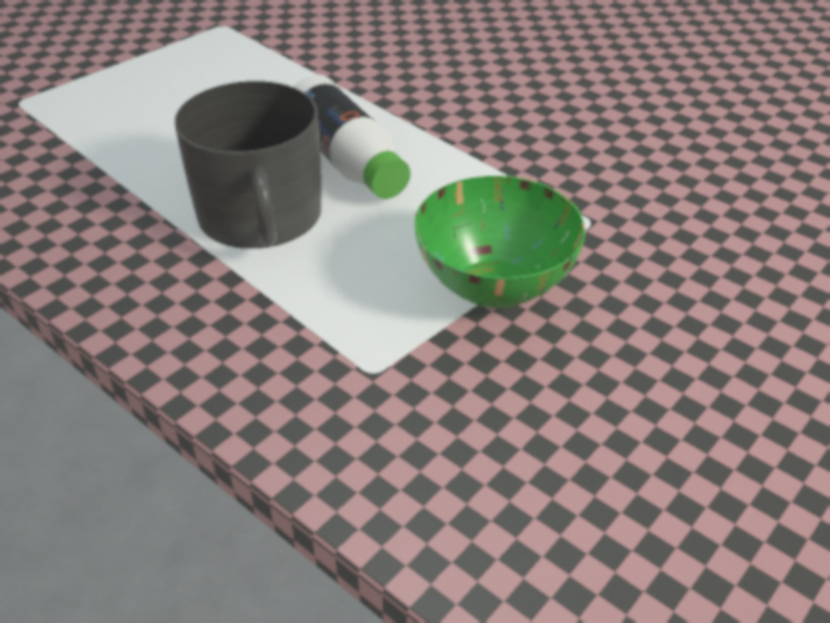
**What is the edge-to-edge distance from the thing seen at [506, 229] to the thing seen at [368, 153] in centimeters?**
6 centimetres

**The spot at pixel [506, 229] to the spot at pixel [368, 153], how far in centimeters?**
11 centimetres

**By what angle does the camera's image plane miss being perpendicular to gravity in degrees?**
48 deg

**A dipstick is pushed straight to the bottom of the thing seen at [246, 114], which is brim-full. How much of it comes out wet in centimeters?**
7 centimetres

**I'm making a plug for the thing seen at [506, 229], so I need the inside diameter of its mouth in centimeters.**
10 centimetres

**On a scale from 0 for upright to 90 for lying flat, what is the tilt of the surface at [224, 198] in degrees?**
1 deg

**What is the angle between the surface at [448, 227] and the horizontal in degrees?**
58 deg

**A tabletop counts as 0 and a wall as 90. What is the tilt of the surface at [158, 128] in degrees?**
0 deg

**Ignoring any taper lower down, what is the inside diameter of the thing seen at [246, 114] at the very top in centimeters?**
9 centimetres

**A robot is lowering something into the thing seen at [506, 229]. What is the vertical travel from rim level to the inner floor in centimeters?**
4 centimetres

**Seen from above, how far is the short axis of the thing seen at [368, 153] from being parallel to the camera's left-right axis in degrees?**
31 deg

